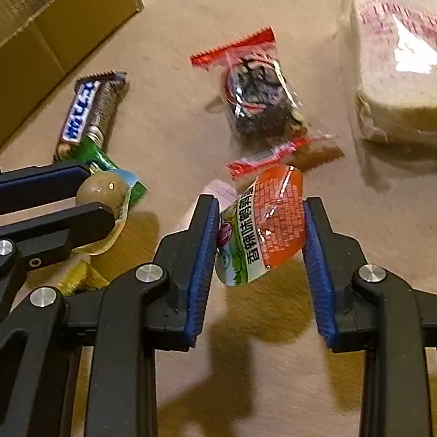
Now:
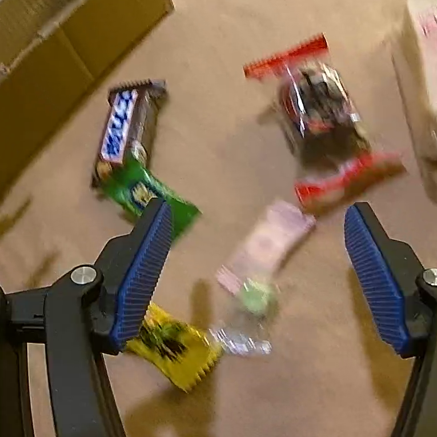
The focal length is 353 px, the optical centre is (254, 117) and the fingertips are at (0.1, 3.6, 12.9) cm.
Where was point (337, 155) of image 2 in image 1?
[275, 138]
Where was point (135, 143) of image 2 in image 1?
[92, 127]
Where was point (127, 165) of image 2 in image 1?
[83, 146]
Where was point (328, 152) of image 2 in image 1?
[267, 136]
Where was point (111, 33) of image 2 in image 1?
[81, 29]
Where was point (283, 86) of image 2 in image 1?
[224, 73]
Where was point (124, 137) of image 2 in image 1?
[83, 122]
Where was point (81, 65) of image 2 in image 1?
[53, 59]
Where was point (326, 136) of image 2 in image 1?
[262, 119]
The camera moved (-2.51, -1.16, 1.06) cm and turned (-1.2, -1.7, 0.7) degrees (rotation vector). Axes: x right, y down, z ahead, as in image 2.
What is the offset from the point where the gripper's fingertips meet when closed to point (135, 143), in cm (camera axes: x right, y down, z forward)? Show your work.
Same point in image 1: (92, 127)
Lens distortion: too large to triangulate
Depth by eye ≈ 18.4 cm
Right of the camera ≈ -6.5 cm
Down from the camera ≈ 1.4 cm
Offset = (right, down, depth) − fingertips = (-6.5, 1.4, 18.4) − (0.1, 3.6, 12.9) = (-6.6, -2.2, 5.5) cm
Would closing now pinch that exact spot? no
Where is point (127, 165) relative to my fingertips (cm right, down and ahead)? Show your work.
Same point in image 1: (83, 146)
Lens distortion: too large to triangulate
Depth by eye ≈ 17.5 cm
Right of the camera ≈ -6.7 cm
Down from the camera ≈ 2.5 cm
Offset = (right, down, depth) − fingertips = (-6.7, 2.5, 17.5) − (0.1, 3.6, 12.9) = (-6.8, -1.1, 4.6) cm
Would closing now pinch that exact spot? no
